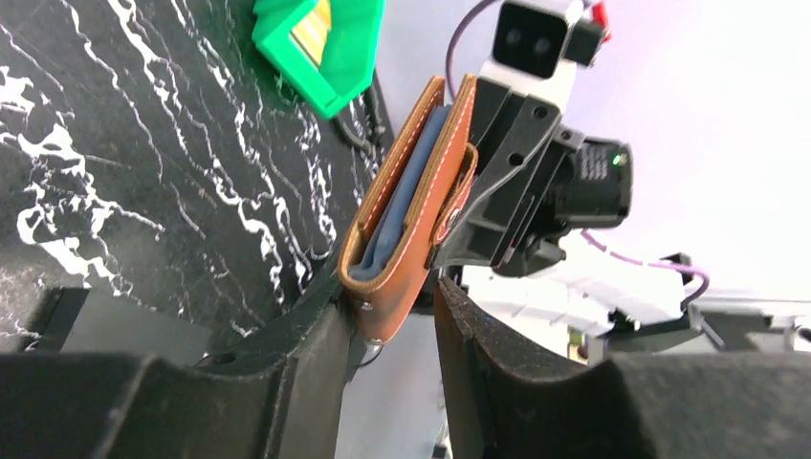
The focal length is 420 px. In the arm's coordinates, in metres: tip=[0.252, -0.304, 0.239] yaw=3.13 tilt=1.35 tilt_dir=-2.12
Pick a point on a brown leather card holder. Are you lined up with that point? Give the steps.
Brown leather card holder: at (386, 292)
Spot straight below the gripper: (38, 281)
Error right in the image: about -0.029 m (as if seen from straight overhead; perspective puts the point's pixel right of the landing spot)
Error up in the image: about -0.002 m
Image right, in the arm's axes = (cos(yaw), sin(yaw)) = (cos(3.13), sin(3.13)) = (-1.000, 0.012)
Image up, in the arm's axes = (-sin(yaw), cos(yaw)) = (-0.012, -1.000)
Move = error right * image right + error up * image up = -0.029 * (-1.000, 0.012) + (-0.002) * (-0.012, -1.000) = (0.029, 0.002) m
New position = tip + move = (0.252, -0.304) + (0.029, 0.002) = (0.281, -0.302) m
Distance to move = sqrt(0.029^2 + 0.002^2) = 0.029 m
Lined up (within 0.02 m)? 0.029 >= 0.02, so no
